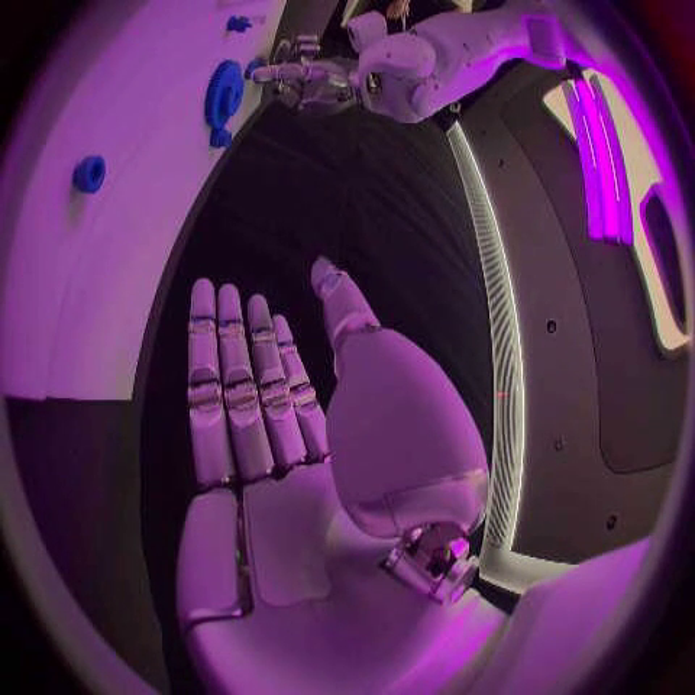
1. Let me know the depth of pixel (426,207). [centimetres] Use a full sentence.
The camera sees pixel (426,207) at a depth of 105.1 cm.
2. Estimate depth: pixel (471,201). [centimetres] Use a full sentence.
Measured from the camera, pixel (471,201) is 140.5 cm away.
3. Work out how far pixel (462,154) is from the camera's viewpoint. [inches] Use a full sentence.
Along the camera's viewing axis, pixel (462,154) is 60.5 in out.
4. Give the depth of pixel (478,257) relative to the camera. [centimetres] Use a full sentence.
In camera coordinates, pixel (478,257) has a depth of 129.4 cm.
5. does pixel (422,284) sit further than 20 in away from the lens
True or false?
True.
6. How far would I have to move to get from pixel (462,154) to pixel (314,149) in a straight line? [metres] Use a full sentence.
The vector from pixel (462,154) to pixel (314,149) has a length of 1.967 m.
